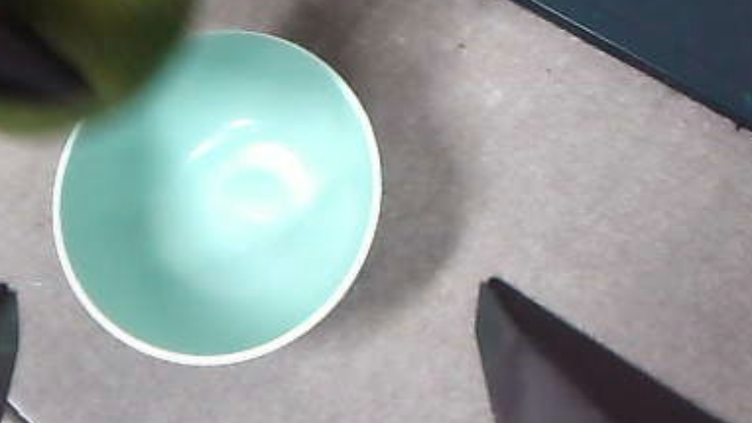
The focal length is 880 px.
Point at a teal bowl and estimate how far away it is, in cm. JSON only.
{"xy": [219, 199], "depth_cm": 36.6}
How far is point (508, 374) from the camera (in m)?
0.11
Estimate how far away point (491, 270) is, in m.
0.33
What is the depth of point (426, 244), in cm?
34.1
